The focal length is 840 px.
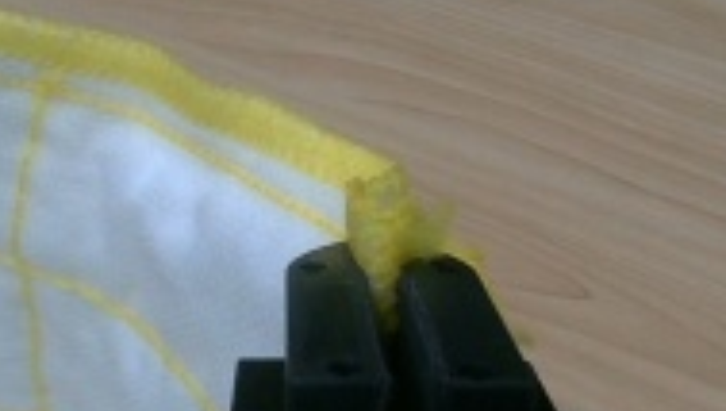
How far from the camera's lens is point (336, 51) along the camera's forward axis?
33.3 cm

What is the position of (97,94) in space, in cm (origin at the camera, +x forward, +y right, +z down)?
(13.2, -4.3, -1.8)

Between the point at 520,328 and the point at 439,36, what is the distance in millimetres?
145

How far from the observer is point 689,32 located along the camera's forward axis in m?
0.331

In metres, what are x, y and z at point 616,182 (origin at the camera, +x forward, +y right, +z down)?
(0.274, 0.080, -0.007)

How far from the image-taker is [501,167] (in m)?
0.282

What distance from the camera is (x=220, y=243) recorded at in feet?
0.351

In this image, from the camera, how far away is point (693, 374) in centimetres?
22.1

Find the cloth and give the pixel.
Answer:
(36, 263)

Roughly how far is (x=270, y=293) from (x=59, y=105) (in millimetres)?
55

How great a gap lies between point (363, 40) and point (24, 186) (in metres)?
0.219

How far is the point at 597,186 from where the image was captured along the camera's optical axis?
0.895 feet

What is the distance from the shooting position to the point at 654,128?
292 mm

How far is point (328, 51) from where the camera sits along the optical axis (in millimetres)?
333

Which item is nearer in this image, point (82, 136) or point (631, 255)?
point (82, 136)

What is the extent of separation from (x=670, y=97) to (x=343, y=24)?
0.418 feet
